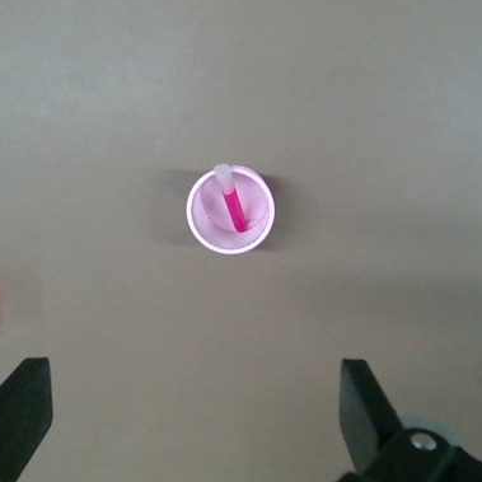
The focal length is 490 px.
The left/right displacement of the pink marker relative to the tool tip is 8 millimetres right.
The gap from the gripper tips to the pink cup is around 424 millimetres.
